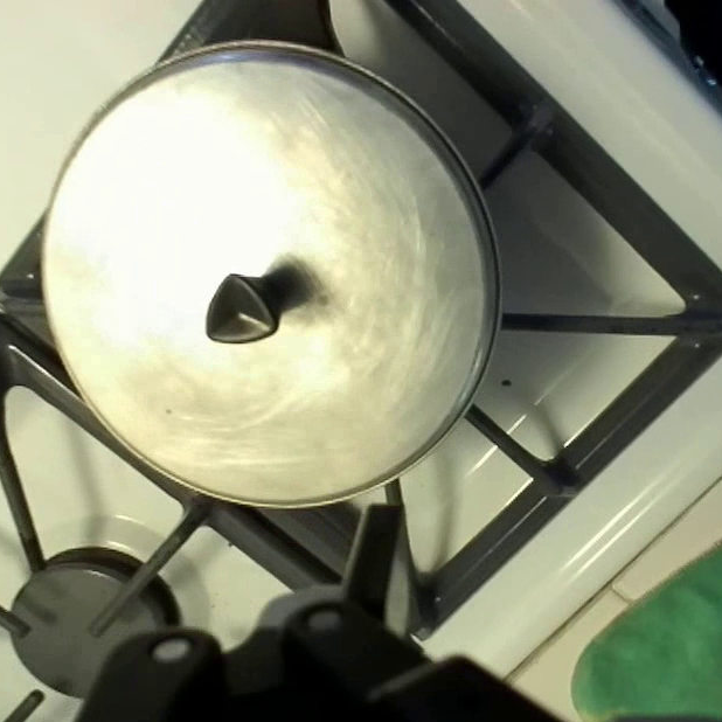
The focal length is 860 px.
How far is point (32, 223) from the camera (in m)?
0.39
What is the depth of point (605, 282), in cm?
41.1
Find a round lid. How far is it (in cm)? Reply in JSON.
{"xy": [273, 276], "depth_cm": 29.4}
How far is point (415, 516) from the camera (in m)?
0.45
